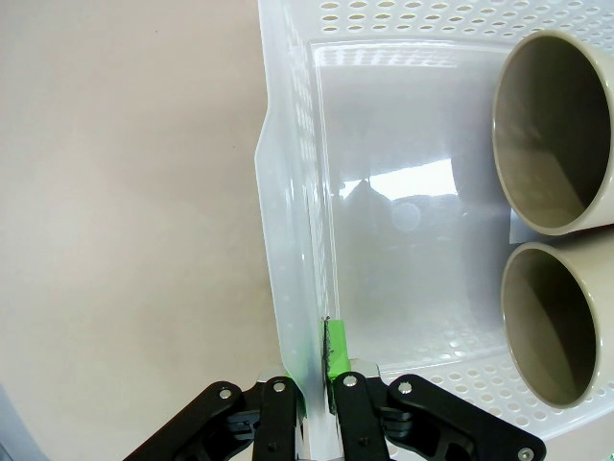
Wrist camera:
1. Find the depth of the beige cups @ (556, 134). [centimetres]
14.6
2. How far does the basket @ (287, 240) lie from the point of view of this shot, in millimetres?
98
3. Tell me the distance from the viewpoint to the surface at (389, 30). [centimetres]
14.6
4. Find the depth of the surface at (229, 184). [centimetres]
18.8
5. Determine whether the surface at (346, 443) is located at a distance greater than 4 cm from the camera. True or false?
true
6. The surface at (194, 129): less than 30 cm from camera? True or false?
true
